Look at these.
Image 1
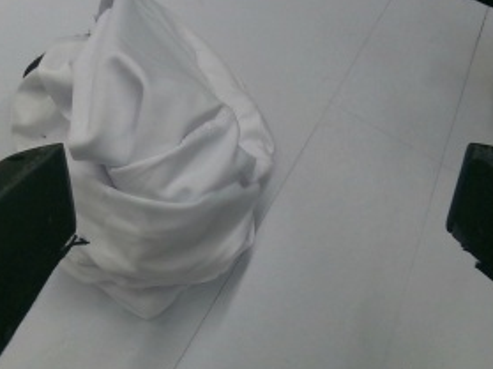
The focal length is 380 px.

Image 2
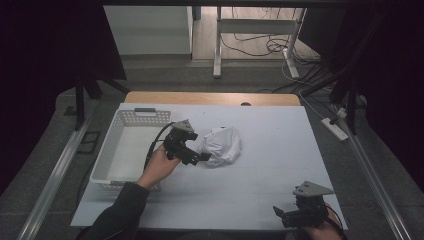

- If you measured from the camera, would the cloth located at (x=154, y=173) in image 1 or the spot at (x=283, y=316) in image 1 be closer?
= cloth located at (x=154, y=173) in image 1
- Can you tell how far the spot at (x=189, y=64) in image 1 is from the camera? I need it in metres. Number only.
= 0.193
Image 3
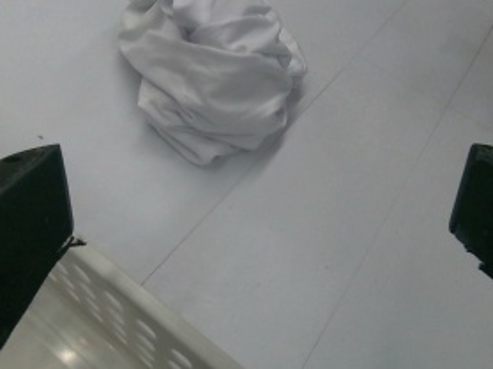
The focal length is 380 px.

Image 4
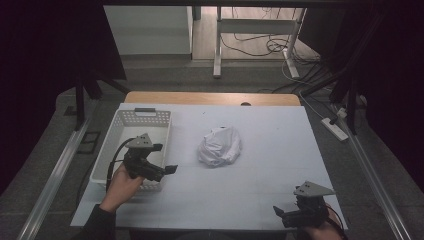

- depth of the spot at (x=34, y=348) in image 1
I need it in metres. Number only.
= 0.168
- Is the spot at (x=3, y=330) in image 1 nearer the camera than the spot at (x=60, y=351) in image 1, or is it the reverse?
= spot at (x=3, y=330) in image 1
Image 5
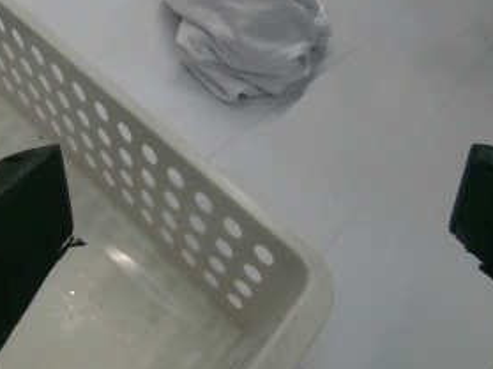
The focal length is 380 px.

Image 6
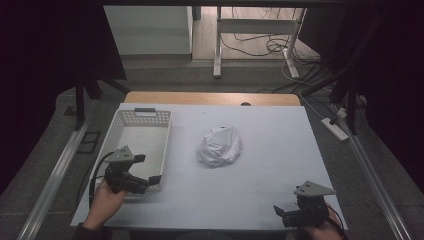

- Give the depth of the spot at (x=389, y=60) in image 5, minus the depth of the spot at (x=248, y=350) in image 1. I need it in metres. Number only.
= 0.164
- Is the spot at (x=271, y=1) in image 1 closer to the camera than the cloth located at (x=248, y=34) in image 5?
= No
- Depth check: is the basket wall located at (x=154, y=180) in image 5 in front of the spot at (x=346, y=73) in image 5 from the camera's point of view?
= Yes
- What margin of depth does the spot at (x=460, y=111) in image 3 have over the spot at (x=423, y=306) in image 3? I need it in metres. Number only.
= 0.113
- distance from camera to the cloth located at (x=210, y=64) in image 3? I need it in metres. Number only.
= 0.211
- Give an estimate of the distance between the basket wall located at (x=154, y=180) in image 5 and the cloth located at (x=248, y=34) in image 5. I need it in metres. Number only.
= 0.130
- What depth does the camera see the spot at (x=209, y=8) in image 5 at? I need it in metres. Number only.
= 0.252
